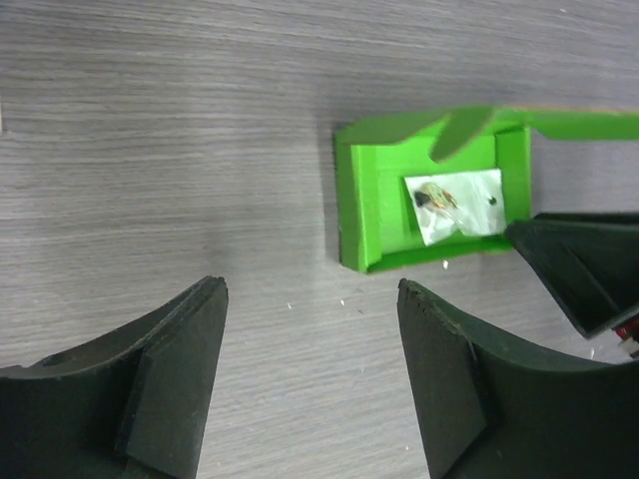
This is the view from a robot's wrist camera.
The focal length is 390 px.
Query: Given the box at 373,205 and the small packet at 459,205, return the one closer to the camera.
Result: the box
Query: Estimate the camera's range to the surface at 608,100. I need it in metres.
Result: approx. 0.311 meters
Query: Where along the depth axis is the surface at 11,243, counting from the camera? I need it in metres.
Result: approx. 0.181 meters
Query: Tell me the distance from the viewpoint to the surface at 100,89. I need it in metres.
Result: approx. 0.186 meters
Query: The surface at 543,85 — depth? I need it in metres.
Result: approx. 0.285 meters
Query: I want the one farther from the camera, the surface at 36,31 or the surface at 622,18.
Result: the surface at 622,18
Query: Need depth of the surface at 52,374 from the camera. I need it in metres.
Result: approx. 0.061 meters
